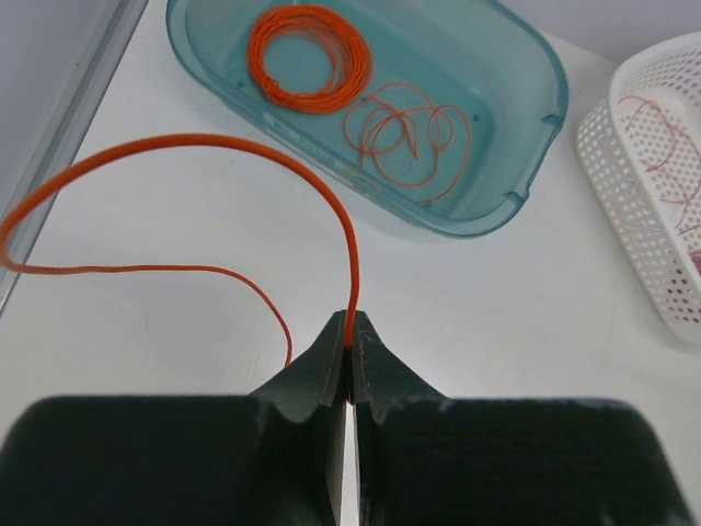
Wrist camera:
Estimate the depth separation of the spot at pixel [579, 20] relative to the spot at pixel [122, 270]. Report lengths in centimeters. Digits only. 12.5
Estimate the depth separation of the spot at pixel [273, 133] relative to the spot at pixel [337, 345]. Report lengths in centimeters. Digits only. 27.6
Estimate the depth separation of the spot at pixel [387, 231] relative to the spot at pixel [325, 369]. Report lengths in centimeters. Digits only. 36.3
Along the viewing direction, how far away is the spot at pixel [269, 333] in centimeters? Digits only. 41.3
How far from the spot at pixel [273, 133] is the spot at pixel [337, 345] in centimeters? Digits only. 31.8
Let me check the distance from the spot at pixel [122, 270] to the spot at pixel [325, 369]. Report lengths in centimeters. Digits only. 37.0
